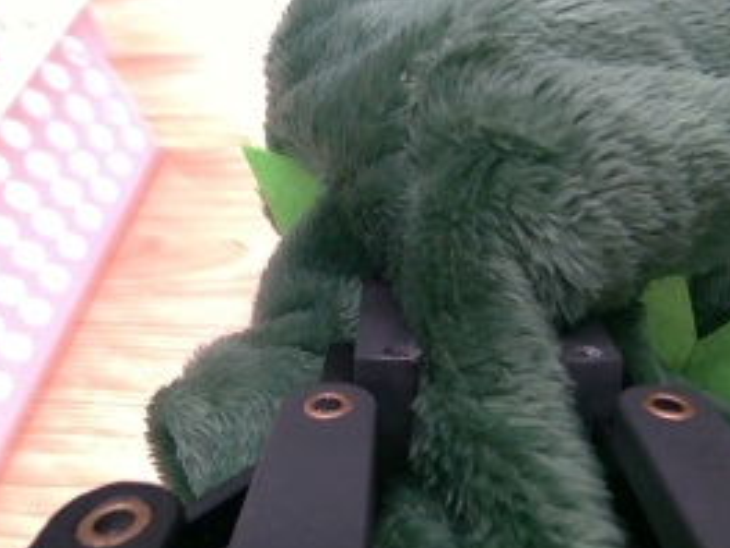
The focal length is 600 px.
Along the viewing direction, how far away is point [676, 15]?
0.087 meters
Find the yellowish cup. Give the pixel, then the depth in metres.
There isn't a yellowish cup in this view.
From this vantage point, how far off is point [562, 159]?
0.078 meters
Where in the image can you see a plush toy?
[548, 197]
